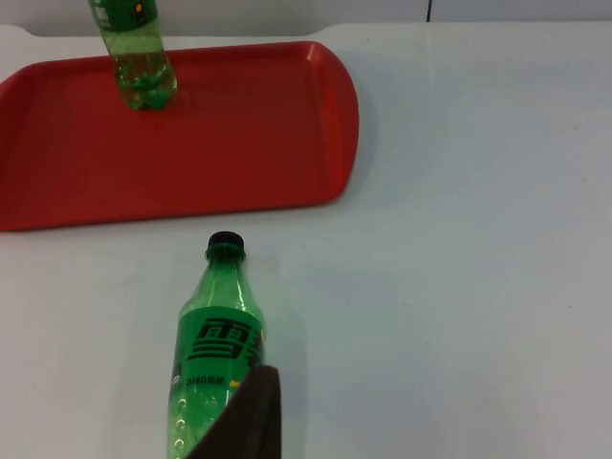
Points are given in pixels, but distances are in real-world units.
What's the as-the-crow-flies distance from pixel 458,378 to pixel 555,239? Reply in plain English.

In the real scene, pixel 458,378 and pixel 555,239 are separated by 16.1 centimeters, point to point.

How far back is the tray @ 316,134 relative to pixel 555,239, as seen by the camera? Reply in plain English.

The tray @ 316,134 is more remote from the camera than pixel 555,239 by 9.8 centimeters.

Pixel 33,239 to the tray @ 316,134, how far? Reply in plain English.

From pixel 33,239 to the tray @ 316,134 it is 28.3 centimeters.

